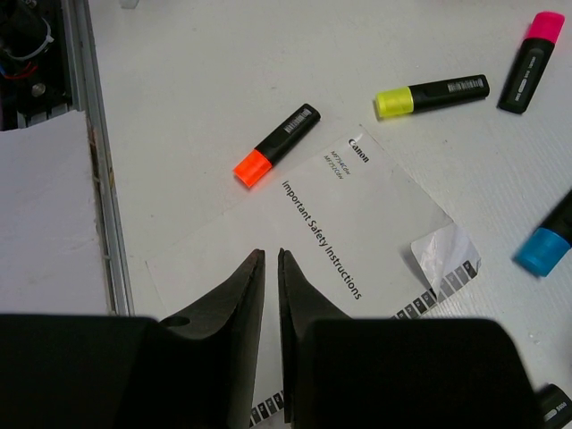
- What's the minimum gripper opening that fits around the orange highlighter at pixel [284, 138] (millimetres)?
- Approx. 26 millimetres.
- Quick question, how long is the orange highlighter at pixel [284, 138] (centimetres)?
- Approx. 10.3 centimetres.
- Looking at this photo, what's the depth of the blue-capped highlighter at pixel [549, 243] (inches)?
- Approx. 11.1 inches.
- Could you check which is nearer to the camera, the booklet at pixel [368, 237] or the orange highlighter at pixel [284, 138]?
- The booklet.
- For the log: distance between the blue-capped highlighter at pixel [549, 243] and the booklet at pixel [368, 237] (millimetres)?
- Approx. 144 millimetres.
